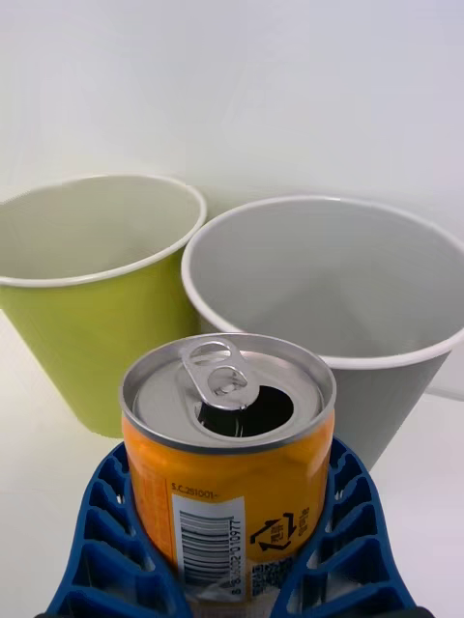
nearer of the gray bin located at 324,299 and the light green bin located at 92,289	The light green bin.
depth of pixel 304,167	343 mm.
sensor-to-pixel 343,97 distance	296 mm.
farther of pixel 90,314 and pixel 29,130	Pixel 29,130.
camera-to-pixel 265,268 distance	370 mm.
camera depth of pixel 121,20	320 mm.
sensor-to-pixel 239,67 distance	308 mm.
